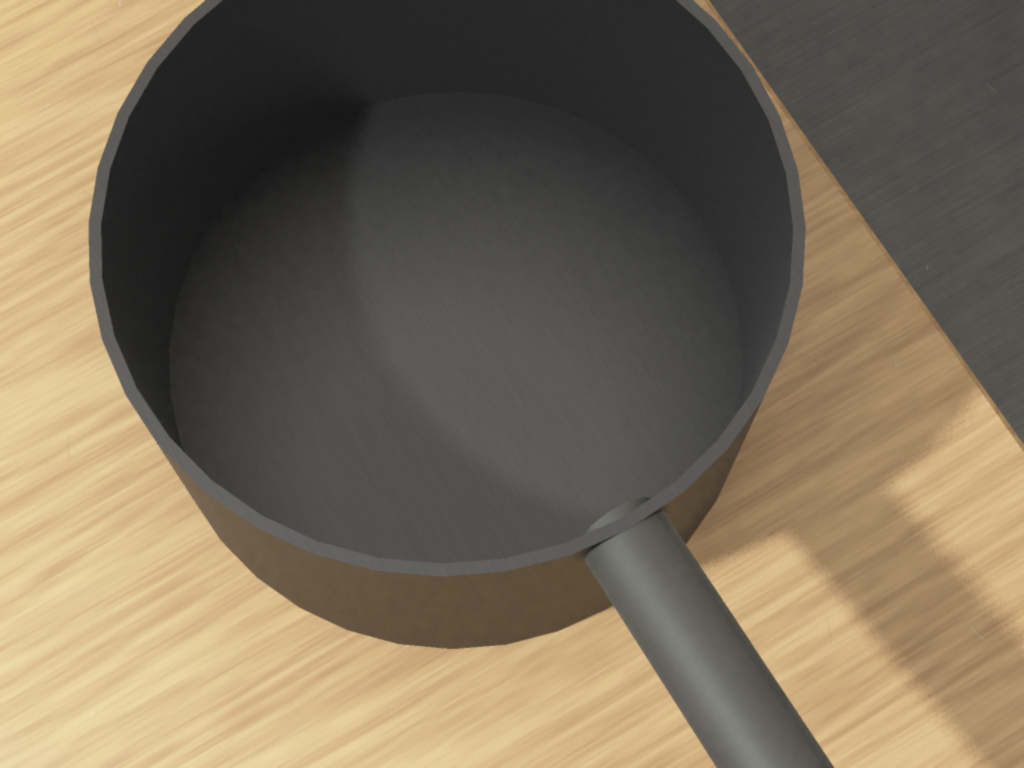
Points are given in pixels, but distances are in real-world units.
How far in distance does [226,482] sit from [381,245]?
80 millimetres

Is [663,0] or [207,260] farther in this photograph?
[207,260]

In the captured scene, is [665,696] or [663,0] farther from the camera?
[665,696]

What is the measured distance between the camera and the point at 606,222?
2.006ft

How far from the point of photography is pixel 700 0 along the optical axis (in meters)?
0.638

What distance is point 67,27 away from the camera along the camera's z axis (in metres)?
0.635

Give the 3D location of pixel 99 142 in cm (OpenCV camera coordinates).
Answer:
(-11.9, -7.0, 62.3)

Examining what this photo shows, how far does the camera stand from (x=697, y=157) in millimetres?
586

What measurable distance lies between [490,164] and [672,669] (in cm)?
19.2

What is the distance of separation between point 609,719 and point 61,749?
0.144m

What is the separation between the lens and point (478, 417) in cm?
59.3

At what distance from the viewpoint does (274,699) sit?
22.55 inches

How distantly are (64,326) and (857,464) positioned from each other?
224 millimetres

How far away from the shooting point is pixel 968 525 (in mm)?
588

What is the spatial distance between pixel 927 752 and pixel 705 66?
0.188 m

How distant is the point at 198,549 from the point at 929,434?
0.202 meters

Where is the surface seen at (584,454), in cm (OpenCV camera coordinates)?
(2.0, 1.9, 59.0)

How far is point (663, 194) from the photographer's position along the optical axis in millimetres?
614

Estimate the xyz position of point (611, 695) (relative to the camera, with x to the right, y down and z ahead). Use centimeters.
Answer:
(2.6, 8.2, 57.3)

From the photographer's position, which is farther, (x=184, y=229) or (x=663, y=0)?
(x=184, y=229)

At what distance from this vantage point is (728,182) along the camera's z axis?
1.879 ft
